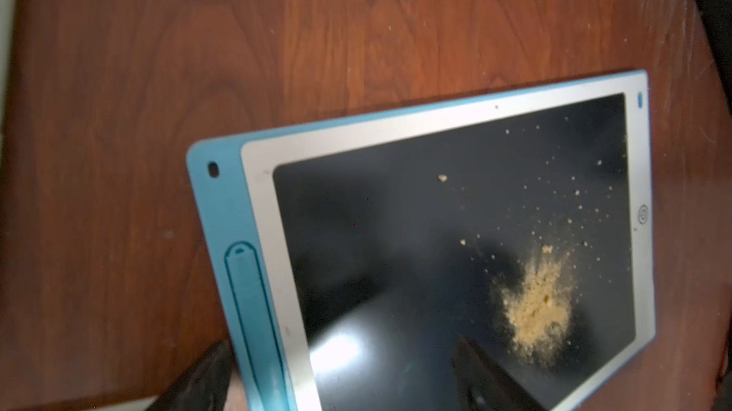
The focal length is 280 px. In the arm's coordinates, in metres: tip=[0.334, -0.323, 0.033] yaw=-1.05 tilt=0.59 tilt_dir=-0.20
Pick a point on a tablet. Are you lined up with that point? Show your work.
Tablet: at (396, 230)
Spot straight below the gripper: (329, 328)
Error right in the picture: about 0.031 m
Error up in the picture: about 0.034 m
Picture right, in the arm's axes = (cos(yaw), sin(yaw)) = (cos(-1.05), sin(-1.05)) = (0.498, -0.867)
Picture up, in the arm's axes = (-sin(yaw), cos(yaw)) = (0.867, 0.498)
Move = error right * picture right + error up * picture up = 0.031 * (0.498, -0.867) + 0.034 * (0.867, 0.498) = (0.045, -0.010) m
Goal = tip + move = (0.334, -0.323) + (0.045, -0.010) = (0.379, -0.333) m
Length of the move = sqrt(0.045^2 + (-0.010)^2) = 0.046 m
Lined up (within 0.02 m)? 0.046 >= 0.02, so no
